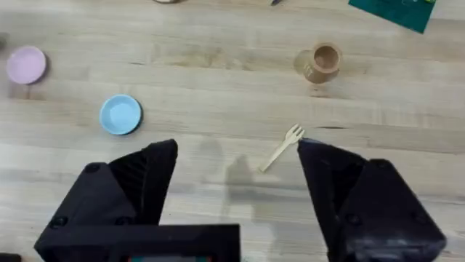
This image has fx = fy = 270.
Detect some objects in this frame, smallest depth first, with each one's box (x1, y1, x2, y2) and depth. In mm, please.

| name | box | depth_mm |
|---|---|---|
| brown cup | [304, 43, 341, 84] | 503 |
| wooden fork | [259, 124, 304, 172] | 506 |
| blue bowl | [100, 95, 142, 135] | 519 |
| pink bowl | [7, 47, 46, 84] | 540 |

